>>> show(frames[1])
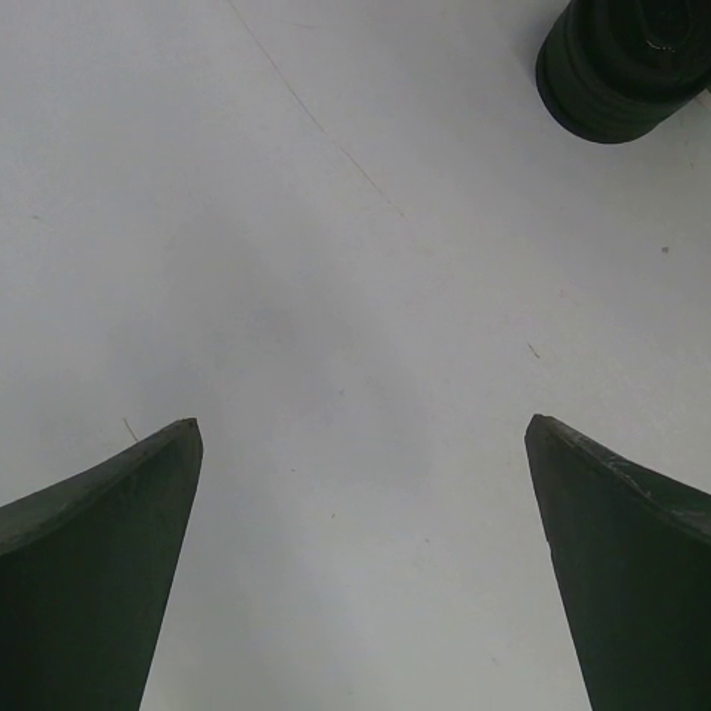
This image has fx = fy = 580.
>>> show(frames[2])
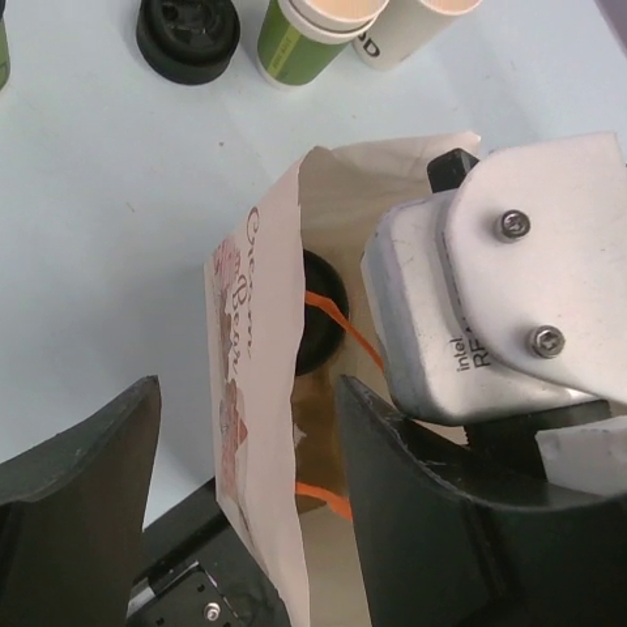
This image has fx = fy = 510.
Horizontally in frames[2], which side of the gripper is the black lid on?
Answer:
left
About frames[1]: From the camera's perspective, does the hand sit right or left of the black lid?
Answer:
left
